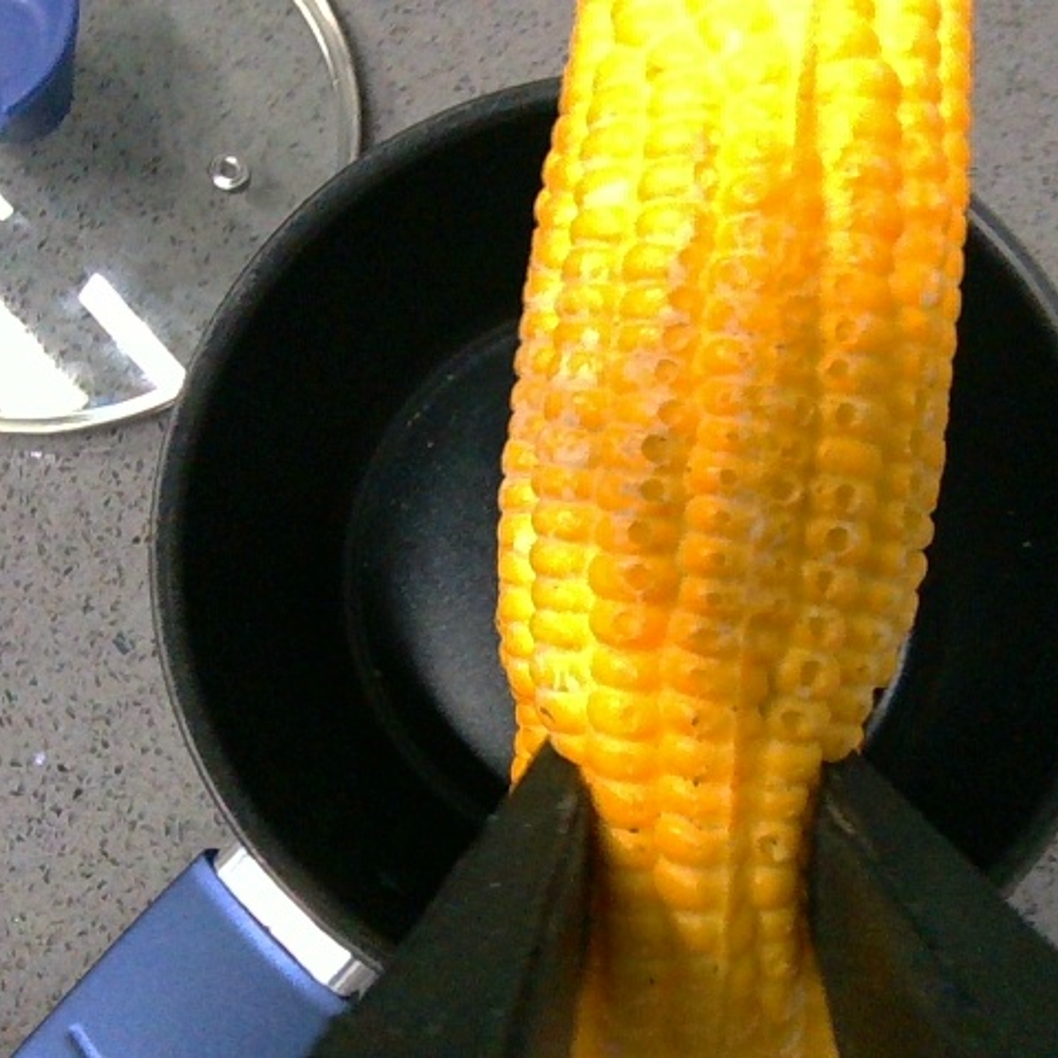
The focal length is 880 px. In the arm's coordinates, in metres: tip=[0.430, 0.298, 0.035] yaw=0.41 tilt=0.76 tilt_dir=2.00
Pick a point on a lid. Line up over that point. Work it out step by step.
Lid: at (71, 241)
Going straight down, the gripper lands at: (662, 736)
Gap right in the picture ≈ -0.157 m
Gap up in the picture ≈ 0.134 m
Picture right, in the arm's axes = (cos(yaw), sin(yaw)) = (cos(0.41), sin(0.41)) = (0.917, 0.399)
Picture up, in the arm's axes = (-sin(yaw), cos(yaw)) = (-0.399, 0.917)
Move = gap right × picture right + gap up × picture up = -0.157 × (0.917, 0.399) + 0.134 × (-0.399, 0.917) = (-0.197, 0.060) m
Target = tip + move = (0.430, 0.298) + (-0.197, 0.060) = (0.233, 0.358) m
Length of the move = √((-0.197)² + 0.060²) = 0.206 m
Lined up before moving (within 0.02 m)? 0.206 ≥ 0.02, so no
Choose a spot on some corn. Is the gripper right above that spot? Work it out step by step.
Corn: at (728, 446)
Going straight down, the gripper lands at: (662, 736)
Gap right in the picture ≈ 0.004 m
Gap up in the picture ≈ 0.027 m
Picture right, in the arm's axes = (cos(yaw), sin(yaw)) = (cos(0.41), sin(0.41)) = (0.917, 0.399)
Picture up, in the arm's axes = (-sin(yaw), cos(yaw)) = (-0.399, 0.917)
Move = gap right × picture right + gap up × picture up = 0.004 × (0.917, 0.399) + 0.027 × (-0.399, 0.917) = (-0.007, 0.026) m
Target = tip + move = (0.430, 0.298) + (-0.007, 0.026) = (0.423, 0.324) m
Length of the move = √((-0.007)² + 0.026²) = 0.027 m
Lined up (within 0.02 m)? 0.027 ≥ 0.02, so no
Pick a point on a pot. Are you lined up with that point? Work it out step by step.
Pot: at (325, 571)
Going straight down, the gripper lands at: (662, 736)
Gap right in the picture ≈ -0.075 m
Gap up in the picture ≈ 0.040 m
Picture right, in the arm's axes = (cos(yaw), sin(yaw)) = (cos(0.41), sin(0.41)) = (0.917, 0.399)
Picture up, in the arm's axes = (-sin(yaw), cos(yaw)) = (-0.399, 0.917)
Move = gap right × picture right + gap up × picture up = -0.075 × (0.917, 0.399) + 0.040 × (-0.399, 0.917) = (-0.085, 0.007) m
Target = tip + move = (0.430, 0.298) + (-0.085, 0.007) = (0.345, 0.305) m
Length of the move = √((-0.085)² + 0.007²) = 0.085 m
Lined up (within 0.02 m)? 0.085 ≥ 0.02, so no
